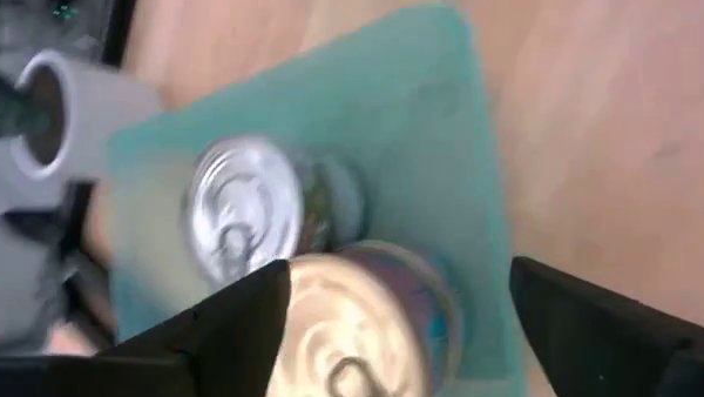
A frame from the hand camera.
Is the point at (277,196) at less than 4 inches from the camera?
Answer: no
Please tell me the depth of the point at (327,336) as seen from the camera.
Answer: I'd say 6.3 inches.
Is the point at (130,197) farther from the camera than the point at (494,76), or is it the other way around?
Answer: The farther one is the point at (130,197).
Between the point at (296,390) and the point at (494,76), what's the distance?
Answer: Somewhere around 7.3 inches.
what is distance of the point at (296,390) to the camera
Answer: I'd estimate 6.7 inches.
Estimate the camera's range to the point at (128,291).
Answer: 14.6 inches.
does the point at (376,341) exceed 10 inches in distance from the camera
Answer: no
